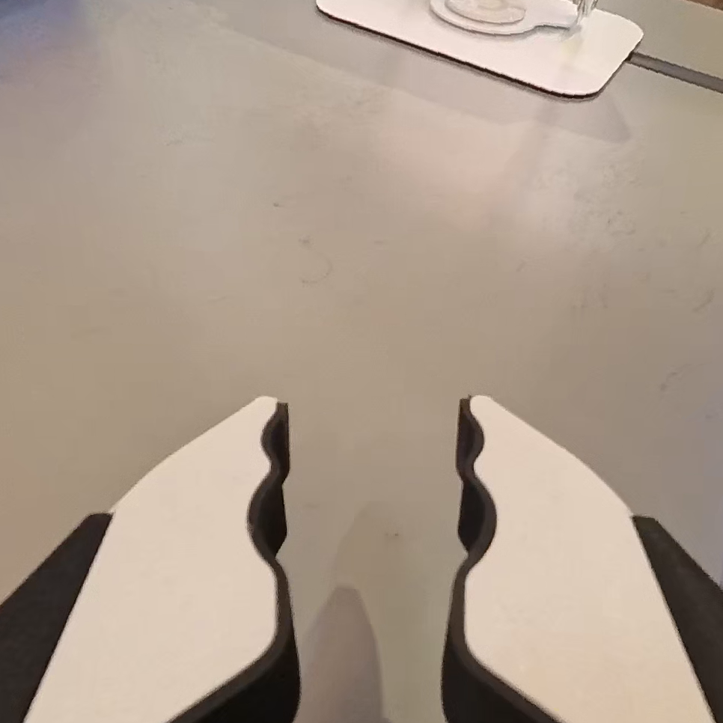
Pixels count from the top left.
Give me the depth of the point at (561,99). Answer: Roughly 17.0 in.
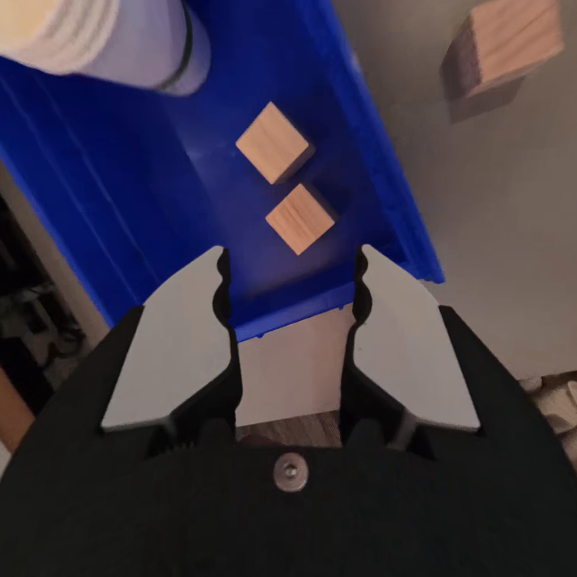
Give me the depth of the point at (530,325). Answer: Roughly 9.4 in.
